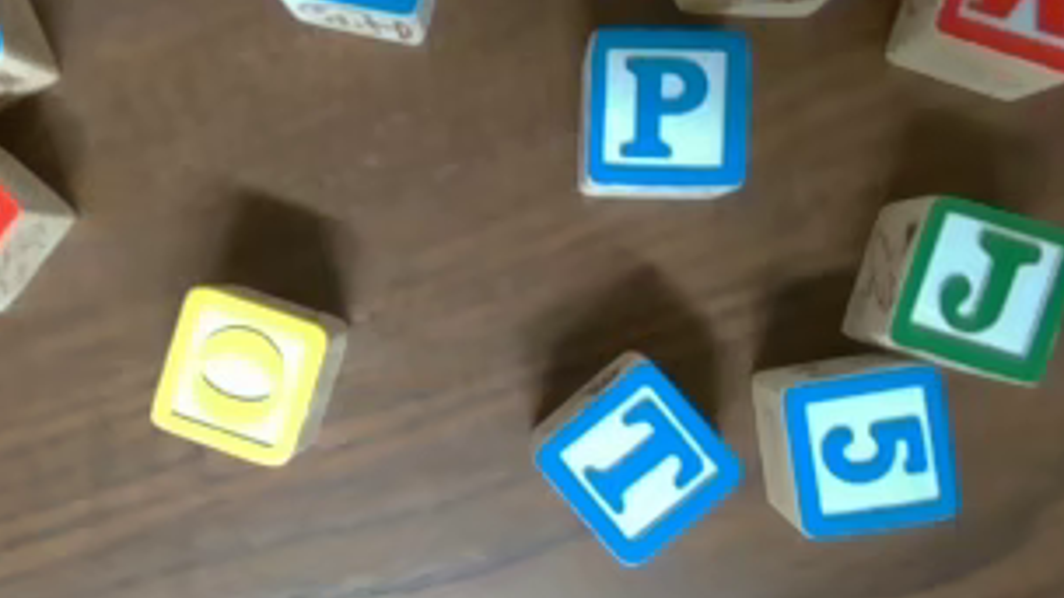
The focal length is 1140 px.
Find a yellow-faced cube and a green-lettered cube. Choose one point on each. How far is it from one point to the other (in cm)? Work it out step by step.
Yellow-faced cube: at (257, 351), depth: about 22.6 cm
Green-lettered cube: at (964, 292), depth: about 21.5 cm
Gap across the image: about 13.6 cm
Depth gap = 22.6 - 21.5 = 1.1 cm
Distance = sqrt(gap across the image^2 + depth gap^2) = sqrt(13.6^2 + 1.1^2) = 13.6 cm
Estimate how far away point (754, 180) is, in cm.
24.6
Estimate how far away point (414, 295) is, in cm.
25.4
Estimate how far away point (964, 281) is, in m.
0.214
